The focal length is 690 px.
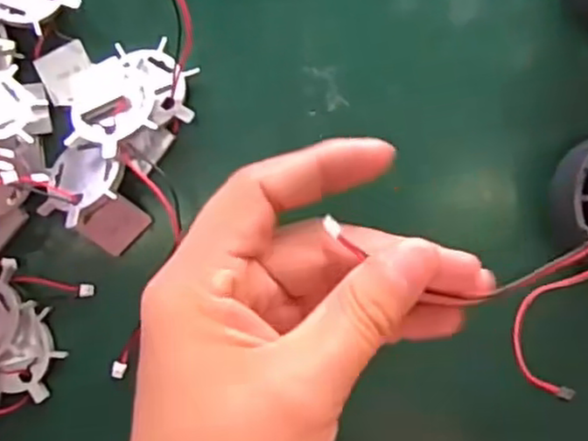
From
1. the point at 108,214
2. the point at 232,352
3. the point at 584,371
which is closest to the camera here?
the point at 232,352

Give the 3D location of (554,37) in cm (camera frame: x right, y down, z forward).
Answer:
(9.8, -6.9, 25.9)

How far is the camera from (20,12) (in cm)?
25.9

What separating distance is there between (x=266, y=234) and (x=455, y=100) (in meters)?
0.108

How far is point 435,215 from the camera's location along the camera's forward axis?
0.857 ft

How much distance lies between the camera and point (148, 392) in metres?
0.183

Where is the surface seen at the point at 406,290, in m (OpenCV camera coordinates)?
(0.030, 0.019, 0.189)

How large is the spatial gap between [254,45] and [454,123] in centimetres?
8.3

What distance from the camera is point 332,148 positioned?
0.198 meters

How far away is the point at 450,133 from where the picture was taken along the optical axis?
0.859 ft

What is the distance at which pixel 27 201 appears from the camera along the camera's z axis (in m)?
0.265

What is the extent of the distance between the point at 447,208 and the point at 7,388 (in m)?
0.186

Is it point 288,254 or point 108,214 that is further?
point 108,214

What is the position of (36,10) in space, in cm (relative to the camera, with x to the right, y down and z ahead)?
(-10.1, -8.2, 25.8)

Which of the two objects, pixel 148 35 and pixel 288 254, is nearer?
pixel 288 254

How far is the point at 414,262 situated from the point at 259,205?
0.045m

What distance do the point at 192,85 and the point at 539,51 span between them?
0.434 ft

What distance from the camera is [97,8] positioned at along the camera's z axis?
0.267 m

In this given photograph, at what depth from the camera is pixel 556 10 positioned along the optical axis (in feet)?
0.848

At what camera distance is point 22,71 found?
258 millimetres

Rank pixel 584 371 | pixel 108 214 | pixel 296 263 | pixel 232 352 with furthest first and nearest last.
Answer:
pixel 584 371
pixel 108 214
pixel 296 263
pixel 232 352

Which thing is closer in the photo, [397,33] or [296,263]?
[296,263]
